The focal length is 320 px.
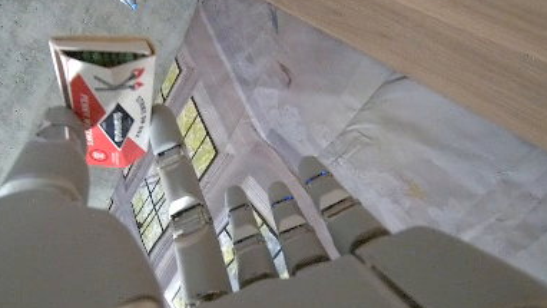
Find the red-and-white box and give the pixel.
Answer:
(103,98)

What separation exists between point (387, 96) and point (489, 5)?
0.233 m

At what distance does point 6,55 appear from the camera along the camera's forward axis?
0.613 metres

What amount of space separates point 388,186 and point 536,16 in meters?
0.243

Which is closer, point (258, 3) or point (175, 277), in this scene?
point (175, 277)

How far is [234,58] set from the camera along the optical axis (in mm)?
676

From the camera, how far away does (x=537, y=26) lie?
285 mm

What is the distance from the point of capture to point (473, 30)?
33.7 cm

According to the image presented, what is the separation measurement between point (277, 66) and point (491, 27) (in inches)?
13.89

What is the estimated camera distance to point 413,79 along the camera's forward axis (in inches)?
20.38

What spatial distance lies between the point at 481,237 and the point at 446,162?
0.094 metres

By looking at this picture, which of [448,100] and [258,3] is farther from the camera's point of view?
[258,3]

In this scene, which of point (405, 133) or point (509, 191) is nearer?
point (509, 191)

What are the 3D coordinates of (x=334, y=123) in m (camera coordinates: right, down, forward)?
(0.091, -0.041, 0.546)

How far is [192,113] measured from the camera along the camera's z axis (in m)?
0.697

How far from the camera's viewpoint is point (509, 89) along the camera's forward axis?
14.91 inches

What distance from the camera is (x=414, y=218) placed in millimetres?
456

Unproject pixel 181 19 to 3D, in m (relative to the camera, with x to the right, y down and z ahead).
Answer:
(-0.255, -0.330, 0.879)
